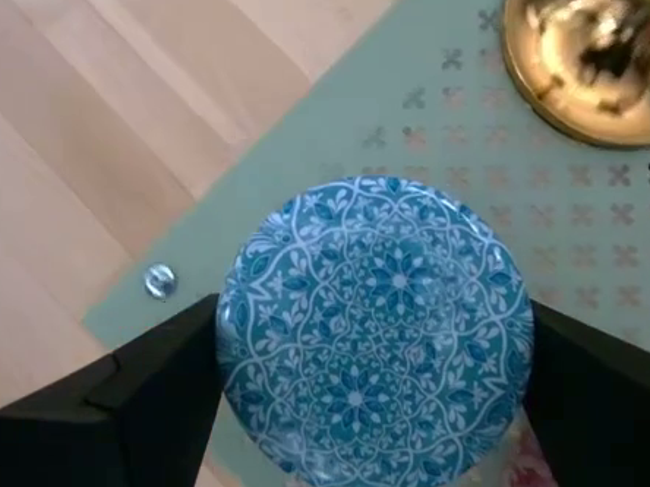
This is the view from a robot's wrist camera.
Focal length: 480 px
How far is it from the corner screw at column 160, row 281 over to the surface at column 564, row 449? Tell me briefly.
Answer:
Best guess: 3.8 in.
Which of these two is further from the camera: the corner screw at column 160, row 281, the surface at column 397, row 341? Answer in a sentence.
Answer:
The corner screw at column 160, row 281 is farther.
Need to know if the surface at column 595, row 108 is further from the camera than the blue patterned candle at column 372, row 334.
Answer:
Yes
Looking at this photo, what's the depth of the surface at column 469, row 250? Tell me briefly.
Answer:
3.4 in from the camera.
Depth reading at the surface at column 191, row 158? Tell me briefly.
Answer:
Looks like 10.2 in.
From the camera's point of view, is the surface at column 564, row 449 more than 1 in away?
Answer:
Yes
